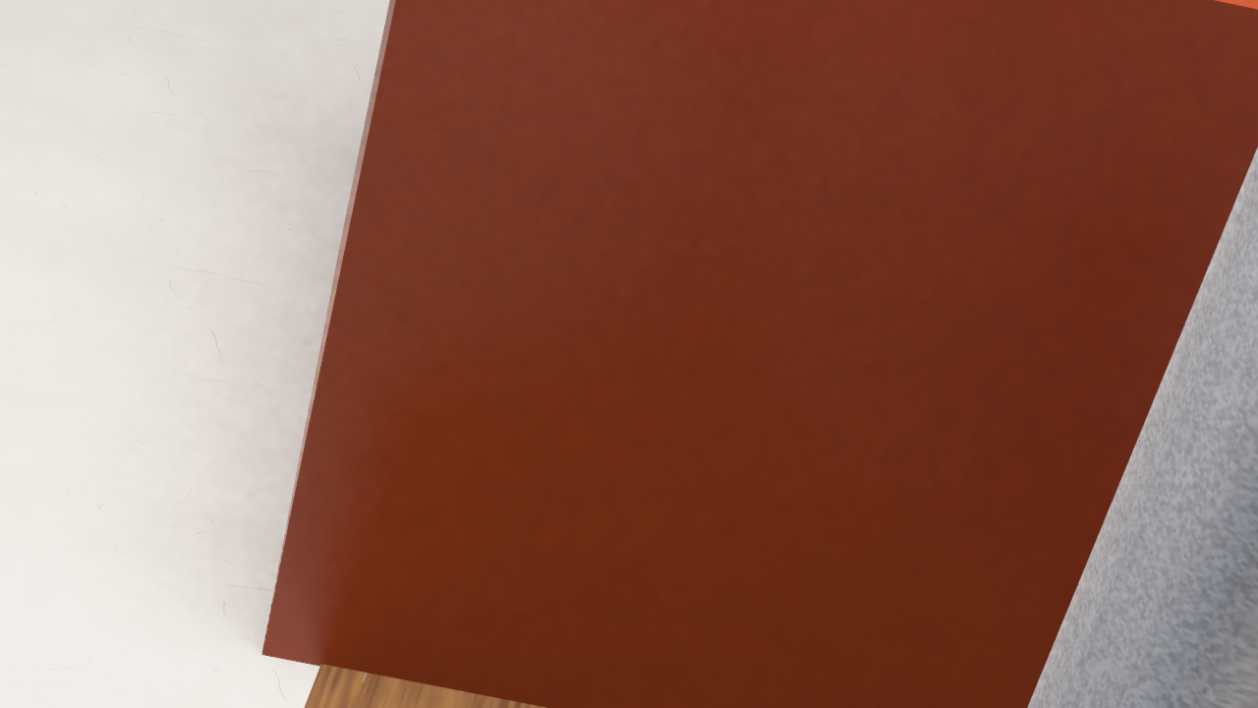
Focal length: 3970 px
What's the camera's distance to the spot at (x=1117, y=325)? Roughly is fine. 96 cm
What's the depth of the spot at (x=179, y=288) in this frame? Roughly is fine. 118 cm
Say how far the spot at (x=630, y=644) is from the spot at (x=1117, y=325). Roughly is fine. 15 cm
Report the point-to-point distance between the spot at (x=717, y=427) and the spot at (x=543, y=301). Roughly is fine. 5 cm
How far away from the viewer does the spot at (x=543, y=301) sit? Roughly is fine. 95 cm
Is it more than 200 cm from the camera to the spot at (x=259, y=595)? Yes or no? no
